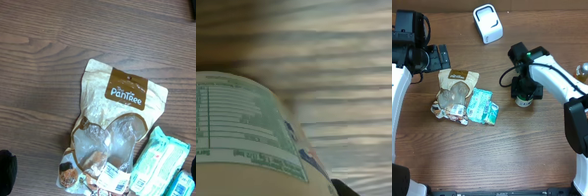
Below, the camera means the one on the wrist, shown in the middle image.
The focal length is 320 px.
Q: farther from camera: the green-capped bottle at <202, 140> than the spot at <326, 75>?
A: No.
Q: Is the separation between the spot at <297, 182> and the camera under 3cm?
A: No.
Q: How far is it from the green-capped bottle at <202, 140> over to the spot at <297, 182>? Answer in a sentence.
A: Measured in 3D, the distance from the green-capped bottle at <202, 140> to the spot at <297, 182> is 2.2cm.
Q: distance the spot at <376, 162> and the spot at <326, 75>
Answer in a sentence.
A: The real-world distance between the spot at <376, 162> and the spot at <326, 75> is approximately 4.9cm.
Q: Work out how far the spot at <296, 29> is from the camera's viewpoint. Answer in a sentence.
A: The distance from the camera to the spot at <296, 29> is 10.7cm.
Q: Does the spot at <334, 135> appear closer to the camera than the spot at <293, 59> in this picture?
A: No.
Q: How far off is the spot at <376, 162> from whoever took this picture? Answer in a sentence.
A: The camera sees the spot at <376, 162> at a depth of 14.5cm.
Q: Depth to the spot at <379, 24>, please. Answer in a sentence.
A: The spot at <379, 24> lies at roughly 11.4cm from the camera.
